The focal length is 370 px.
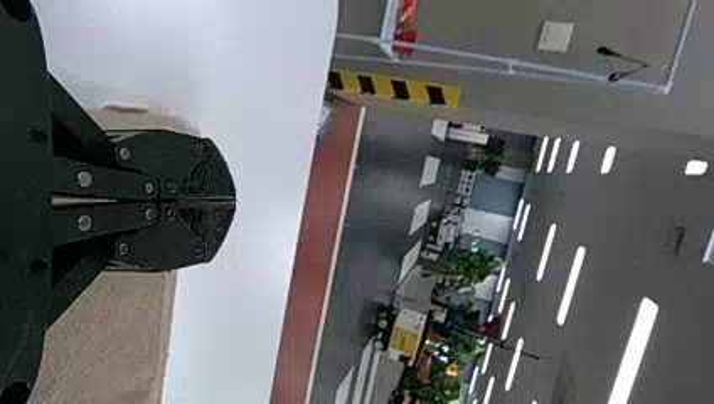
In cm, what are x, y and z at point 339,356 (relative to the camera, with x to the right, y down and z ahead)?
(-19.8, 172.8, 403.5)

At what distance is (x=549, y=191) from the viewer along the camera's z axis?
9.166 metres

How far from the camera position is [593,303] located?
15.163 ft

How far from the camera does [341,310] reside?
3.686 m

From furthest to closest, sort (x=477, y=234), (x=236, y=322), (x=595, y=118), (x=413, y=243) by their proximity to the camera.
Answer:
(x=477, y=234), (x=413, y=243), (x=595, y=118), (x=236, y=322)

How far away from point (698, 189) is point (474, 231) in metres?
11.484

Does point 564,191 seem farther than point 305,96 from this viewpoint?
Yes

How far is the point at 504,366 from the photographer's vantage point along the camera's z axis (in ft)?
29.264

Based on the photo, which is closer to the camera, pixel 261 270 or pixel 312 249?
pixel 261 270

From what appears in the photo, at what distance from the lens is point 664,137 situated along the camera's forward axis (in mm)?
1647

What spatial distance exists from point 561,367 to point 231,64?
6.277m

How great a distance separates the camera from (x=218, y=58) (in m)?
0.264

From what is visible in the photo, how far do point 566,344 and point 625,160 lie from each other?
268.7cm

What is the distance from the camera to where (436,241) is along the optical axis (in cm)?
923.2

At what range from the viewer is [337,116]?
252.8 cm

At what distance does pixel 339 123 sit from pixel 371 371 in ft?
15.696

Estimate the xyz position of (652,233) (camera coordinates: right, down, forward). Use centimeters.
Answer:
(292.9, 32.5, 358.0)

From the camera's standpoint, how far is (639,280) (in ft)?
11.884

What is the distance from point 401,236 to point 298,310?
3459 millimetres

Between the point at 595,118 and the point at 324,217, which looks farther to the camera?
the point at 324,217

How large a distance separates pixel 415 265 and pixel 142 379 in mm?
8441

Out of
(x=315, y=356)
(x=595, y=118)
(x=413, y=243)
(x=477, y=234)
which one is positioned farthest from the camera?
(x=477, y=234)

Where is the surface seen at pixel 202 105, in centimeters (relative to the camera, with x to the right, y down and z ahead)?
(-11.1, -6.9, 26.1)
